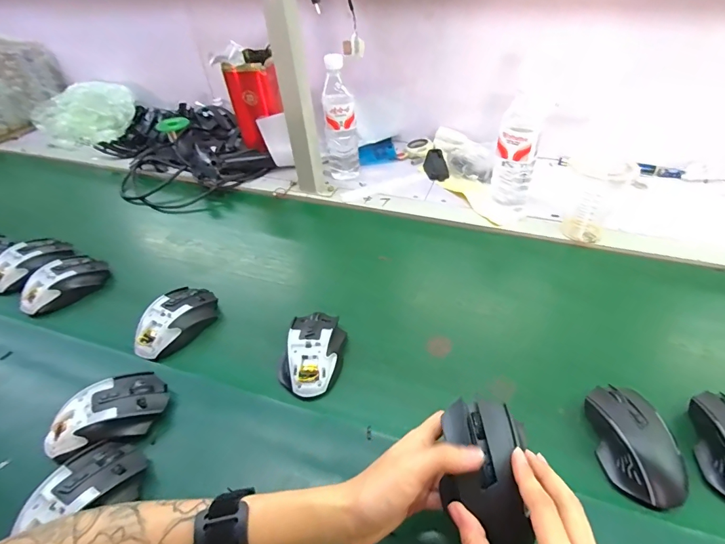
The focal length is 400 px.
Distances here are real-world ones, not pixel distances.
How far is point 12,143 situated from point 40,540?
1.14 meters

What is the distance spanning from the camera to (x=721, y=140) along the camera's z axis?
2.393 ft

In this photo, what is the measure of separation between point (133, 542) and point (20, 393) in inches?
13.28

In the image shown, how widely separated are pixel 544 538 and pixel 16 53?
60.26 inches

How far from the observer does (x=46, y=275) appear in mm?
629

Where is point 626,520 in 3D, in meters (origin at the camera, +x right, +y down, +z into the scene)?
(0.237, 0.222, 0.348)

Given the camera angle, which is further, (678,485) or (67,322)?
(67,322)

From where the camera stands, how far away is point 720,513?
13.77 inches

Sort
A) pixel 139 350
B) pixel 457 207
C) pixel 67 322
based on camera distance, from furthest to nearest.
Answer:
pixel 457 207 > pixel 67 322 > pixel 139 350

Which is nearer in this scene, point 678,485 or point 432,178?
point 678,485

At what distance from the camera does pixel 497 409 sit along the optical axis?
332 mm

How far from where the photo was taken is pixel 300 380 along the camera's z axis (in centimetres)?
47.3

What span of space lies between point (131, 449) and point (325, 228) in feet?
1.47

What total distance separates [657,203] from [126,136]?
3.848ft

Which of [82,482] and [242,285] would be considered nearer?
[82,482]

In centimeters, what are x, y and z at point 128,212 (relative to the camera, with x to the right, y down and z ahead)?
(-46.2, -11.9, 83.5)

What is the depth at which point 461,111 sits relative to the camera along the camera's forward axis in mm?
862

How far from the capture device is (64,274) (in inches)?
24.53

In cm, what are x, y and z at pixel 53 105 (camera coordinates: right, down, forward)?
(-78.7, -42.5, 108.8)

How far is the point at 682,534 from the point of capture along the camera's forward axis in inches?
13.25

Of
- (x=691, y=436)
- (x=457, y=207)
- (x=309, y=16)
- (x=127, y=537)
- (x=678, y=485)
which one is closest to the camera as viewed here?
(x=127, y=537)

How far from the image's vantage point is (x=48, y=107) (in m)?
1.10

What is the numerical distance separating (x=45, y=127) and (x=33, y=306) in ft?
2.47
